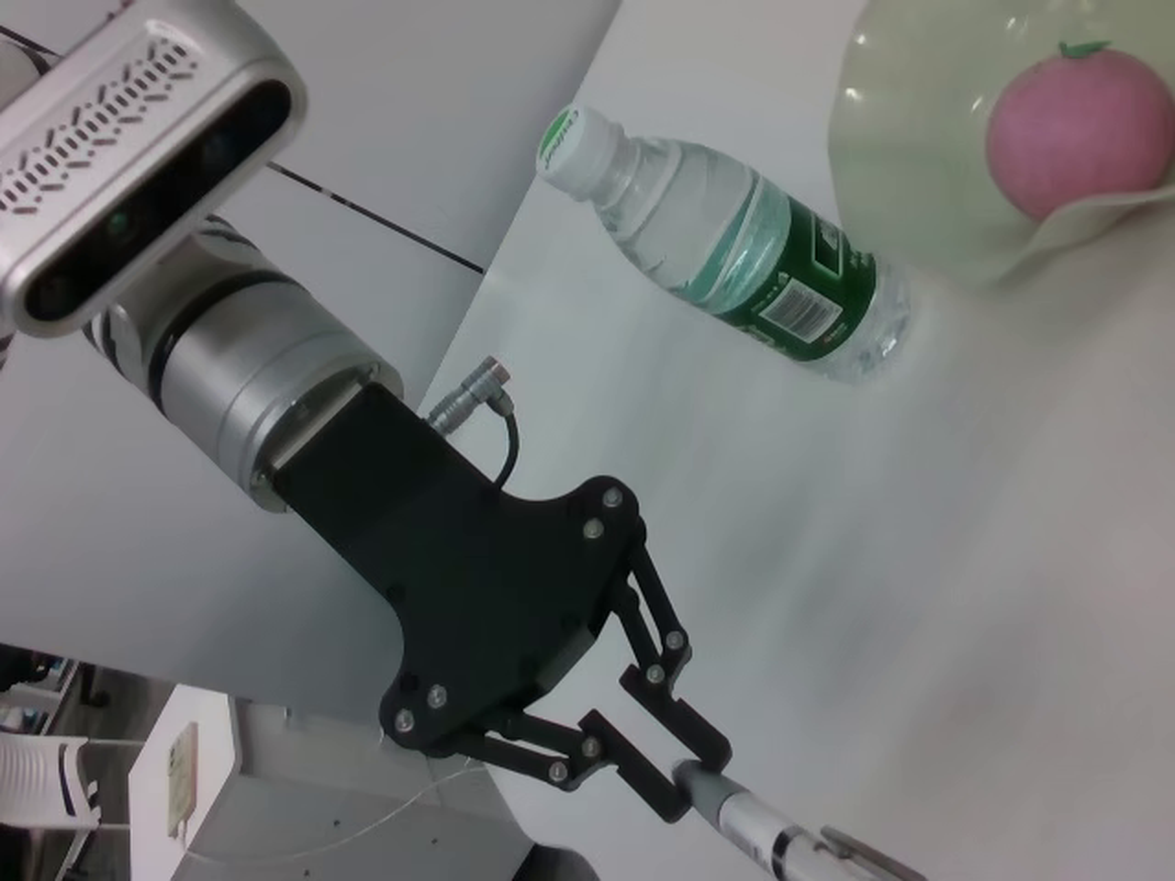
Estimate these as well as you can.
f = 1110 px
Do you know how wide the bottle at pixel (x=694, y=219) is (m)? 0.057 m
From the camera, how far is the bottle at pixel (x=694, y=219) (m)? 0.434 m
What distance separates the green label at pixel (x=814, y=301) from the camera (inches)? 18.2 in
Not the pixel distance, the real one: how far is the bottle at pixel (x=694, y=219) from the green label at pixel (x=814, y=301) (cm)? 6.5 cm
